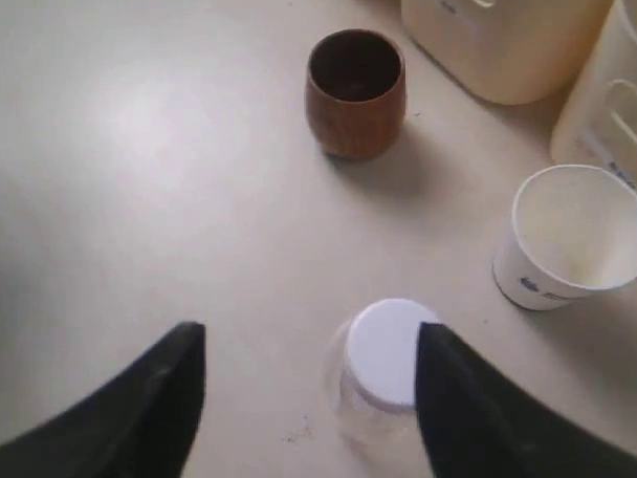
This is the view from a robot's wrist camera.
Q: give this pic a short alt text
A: Cups and capped container on pale tabletop
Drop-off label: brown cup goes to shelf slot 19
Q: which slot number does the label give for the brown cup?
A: The label says shelf slot 19.
Q: Checking: how far is the white cap at (386, 353) from my camera right now, in meters?
A: 0.192 m
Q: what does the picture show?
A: It's a view from above of a few cups and containers on a light surface, with dark gripper fingers in the foreground.
Q: Give me the depth of pixel (111, 88). (in meters)
A: 0.449 m
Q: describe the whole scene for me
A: A brown wooden-looking cup, a white cup and a clear container with a white cap stand on a plain pale surface. Cream-coloured containers are partly visible in the top right corner. Two dark, blurry gripper fingers come in from the bottom edge.
